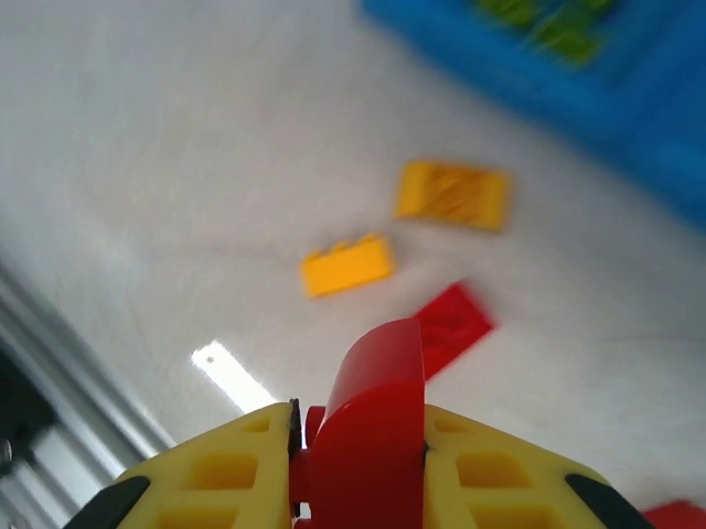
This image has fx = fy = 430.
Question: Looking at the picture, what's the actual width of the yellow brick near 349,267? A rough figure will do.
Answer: 1 inch

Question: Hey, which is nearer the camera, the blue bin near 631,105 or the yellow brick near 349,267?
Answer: the blue bin

